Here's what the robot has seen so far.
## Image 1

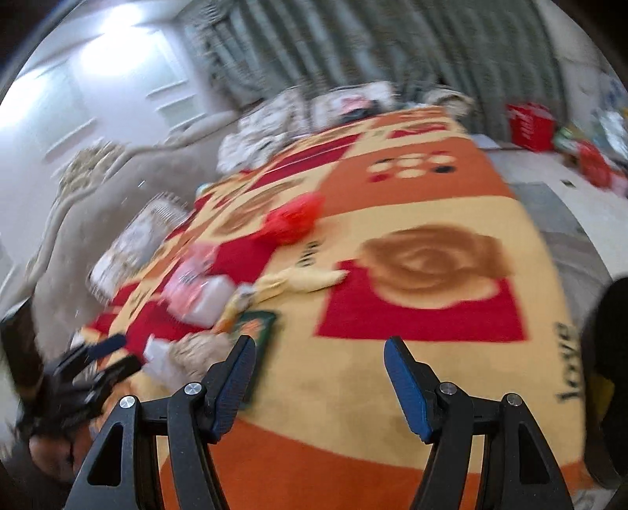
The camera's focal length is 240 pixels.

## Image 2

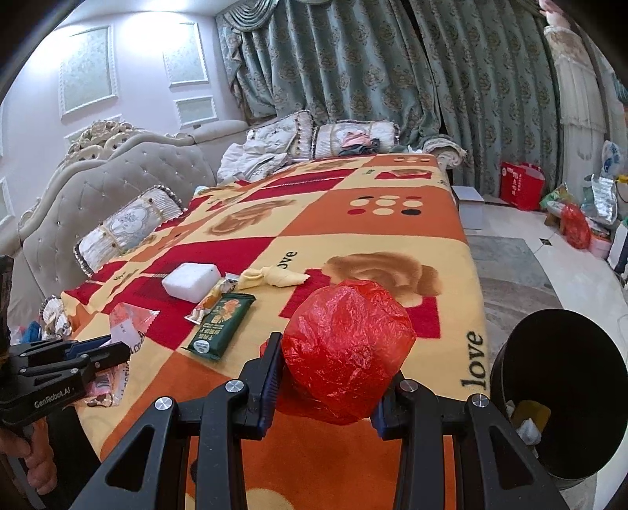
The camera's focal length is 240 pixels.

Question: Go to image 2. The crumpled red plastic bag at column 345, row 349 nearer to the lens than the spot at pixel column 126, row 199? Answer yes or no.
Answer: Yes

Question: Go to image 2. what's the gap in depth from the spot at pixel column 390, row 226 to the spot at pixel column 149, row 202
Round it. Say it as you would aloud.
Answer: Sixty-four centimetres

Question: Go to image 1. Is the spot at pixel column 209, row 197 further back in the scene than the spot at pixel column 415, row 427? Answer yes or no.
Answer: Yes

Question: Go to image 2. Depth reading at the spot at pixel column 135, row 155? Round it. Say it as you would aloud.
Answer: One hundred three centimetres

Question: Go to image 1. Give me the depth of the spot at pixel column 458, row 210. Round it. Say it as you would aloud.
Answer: Twenty-two centimetres

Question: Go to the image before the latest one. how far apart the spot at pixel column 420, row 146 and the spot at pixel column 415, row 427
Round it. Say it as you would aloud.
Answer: Forty-nine centimetres

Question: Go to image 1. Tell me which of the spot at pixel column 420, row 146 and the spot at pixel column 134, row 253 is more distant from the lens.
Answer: The spot at pixel column 134, row 253

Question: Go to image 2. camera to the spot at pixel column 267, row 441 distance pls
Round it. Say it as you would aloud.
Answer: Fourteen centimetres

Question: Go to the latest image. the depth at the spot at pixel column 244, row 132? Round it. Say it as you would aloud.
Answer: One hundred ninety-six centimetres

